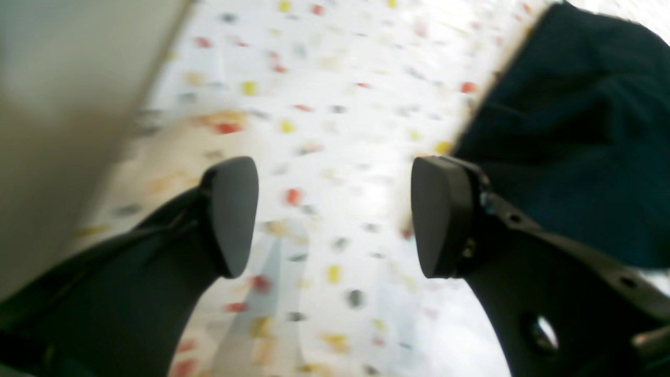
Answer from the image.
[request] Guess how far the surface at x=261, y=220 is from the lens. (Unit: mm) Reply in plain English.
[reply] The camera is separated from the surface at x=261, y=220 by 192 mm.
[request] Is the camera more than 470 mm away from the surface at x=235, y=119? Return a boolean.
[reply] false
[request] How far does the camera sit from the surface at x=564, y=35? (Unit: mm) Reply in plain English.
[reply] Measured from the camera, the surface at x=564, y=35 is 279 mm away.
[request] How much depth separates the surface at x=182, y=147 from the surface at x=465, y=298? (Unit: mm) Reply in plain English.
[reply] The depth of the surface at x=465, y=298 minus the depth of the surface at x=182, y=147 comes out to 35 mm.
